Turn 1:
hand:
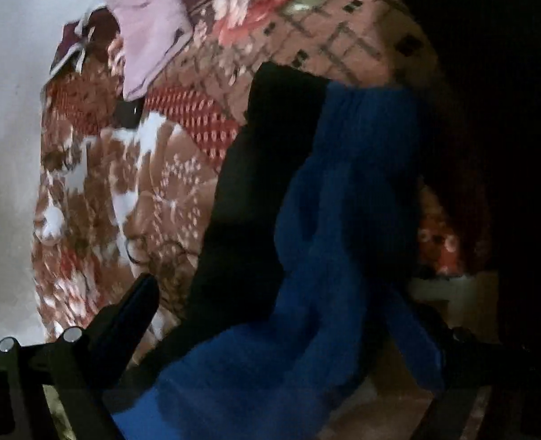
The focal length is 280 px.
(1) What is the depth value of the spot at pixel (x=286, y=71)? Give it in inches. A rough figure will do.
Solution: 5 inches
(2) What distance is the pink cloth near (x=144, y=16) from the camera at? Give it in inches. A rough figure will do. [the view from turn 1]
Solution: 12 inches
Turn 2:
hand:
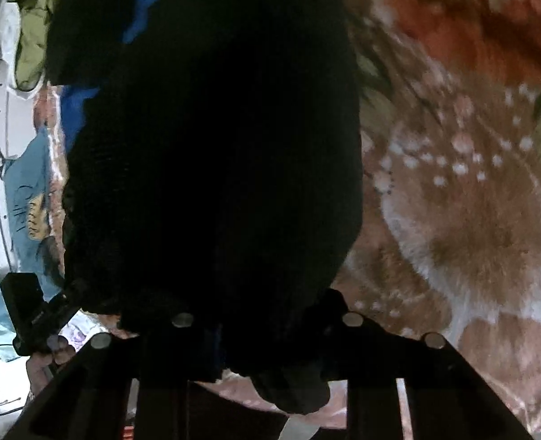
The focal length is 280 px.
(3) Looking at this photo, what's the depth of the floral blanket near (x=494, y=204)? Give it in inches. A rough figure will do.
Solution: 3 inches
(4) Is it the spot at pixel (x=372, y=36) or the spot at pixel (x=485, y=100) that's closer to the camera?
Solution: the spot at pixel (x=485, y=100)
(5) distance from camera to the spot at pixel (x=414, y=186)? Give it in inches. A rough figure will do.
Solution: 4 inches
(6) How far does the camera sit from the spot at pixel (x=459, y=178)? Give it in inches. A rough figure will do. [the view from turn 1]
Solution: 4 inches
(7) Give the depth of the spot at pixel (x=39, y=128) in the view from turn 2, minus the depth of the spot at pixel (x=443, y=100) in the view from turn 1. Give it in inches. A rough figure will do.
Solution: 22 inches
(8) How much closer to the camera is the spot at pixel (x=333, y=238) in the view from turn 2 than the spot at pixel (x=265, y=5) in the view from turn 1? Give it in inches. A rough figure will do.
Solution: 4 inches
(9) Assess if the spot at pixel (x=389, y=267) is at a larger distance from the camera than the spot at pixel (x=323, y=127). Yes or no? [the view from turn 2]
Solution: yes
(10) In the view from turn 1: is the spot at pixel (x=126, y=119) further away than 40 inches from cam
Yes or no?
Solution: no
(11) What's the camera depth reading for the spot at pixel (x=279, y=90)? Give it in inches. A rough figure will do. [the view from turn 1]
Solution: 5 inches
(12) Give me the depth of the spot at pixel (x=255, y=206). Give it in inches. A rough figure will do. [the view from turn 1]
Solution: 6 inches
